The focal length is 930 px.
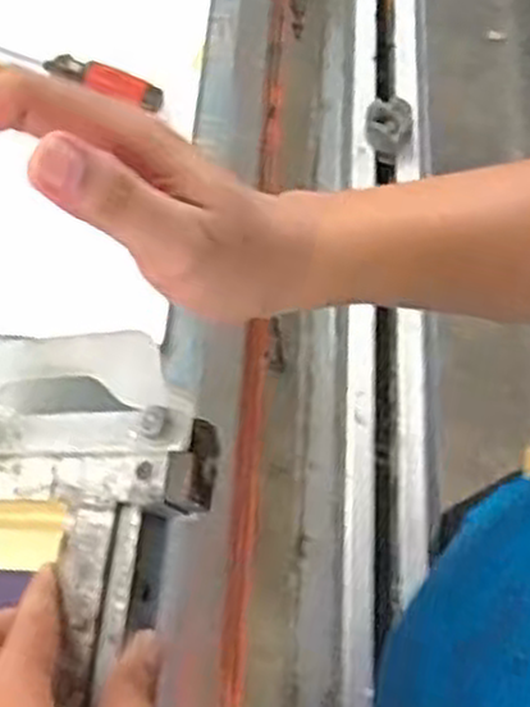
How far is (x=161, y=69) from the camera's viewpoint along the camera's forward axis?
2.485 ft

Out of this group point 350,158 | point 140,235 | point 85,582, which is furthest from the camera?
point 350,158

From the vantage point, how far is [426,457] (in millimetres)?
647

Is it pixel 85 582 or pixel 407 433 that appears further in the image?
pixel 407 433

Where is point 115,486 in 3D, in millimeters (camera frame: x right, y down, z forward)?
(-63, 54, 405)

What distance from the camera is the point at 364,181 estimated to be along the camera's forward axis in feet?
2.346

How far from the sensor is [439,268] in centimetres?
37.4

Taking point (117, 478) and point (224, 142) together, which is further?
point (224, 142)

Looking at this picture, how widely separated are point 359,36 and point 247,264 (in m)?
0.517

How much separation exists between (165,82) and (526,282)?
1.503ft

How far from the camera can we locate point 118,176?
0.275m

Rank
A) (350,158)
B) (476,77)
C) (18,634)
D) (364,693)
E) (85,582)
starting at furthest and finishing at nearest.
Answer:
1. (476,77)
2. (350,158)
3. (364,693)
4. (85,582)
5. (18,634)

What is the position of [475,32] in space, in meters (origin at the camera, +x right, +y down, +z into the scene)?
(0.403, -0.604, 1.710)

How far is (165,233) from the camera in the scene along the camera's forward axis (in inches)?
11.34

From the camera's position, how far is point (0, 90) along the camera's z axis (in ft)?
0.897

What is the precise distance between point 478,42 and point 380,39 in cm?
103.0

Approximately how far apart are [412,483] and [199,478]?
0.271 metres

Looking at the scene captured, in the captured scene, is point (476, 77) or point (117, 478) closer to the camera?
point (117, 478)

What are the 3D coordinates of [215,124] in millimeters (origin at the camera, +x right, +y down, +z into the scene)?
(-40, -191, 759)

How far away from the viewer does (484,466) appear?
141.8 cm

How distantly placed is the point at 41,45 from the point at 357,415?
419mm

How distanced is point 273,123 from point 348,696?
0.762 meters

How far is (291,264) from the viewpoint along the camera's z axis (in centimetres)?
33.2
